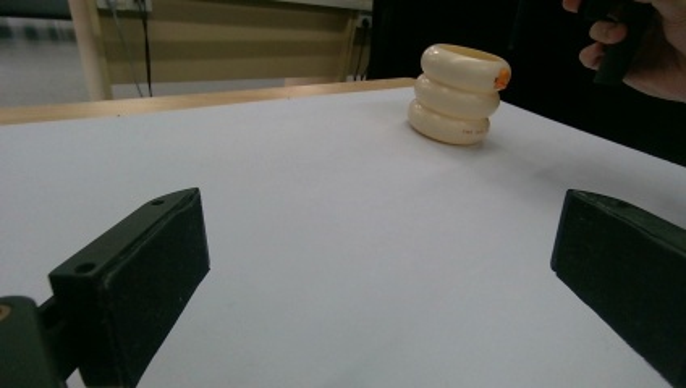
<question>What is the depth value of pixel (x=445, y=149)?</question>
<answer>40.9 cm.</answer>
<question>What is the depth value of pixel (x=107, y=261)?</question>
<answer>5.8 cm.</answer>
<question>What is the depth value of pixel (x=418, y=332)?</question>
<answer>18.7 cm.</answer>
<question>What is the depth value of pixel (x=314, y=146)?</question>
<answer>36.0 cm.</answer>
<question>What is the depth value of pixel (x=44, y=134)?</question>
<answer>29.2 cm.</answer>
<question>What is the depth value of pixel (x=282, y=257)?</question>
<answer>21.8 cm.</answer>
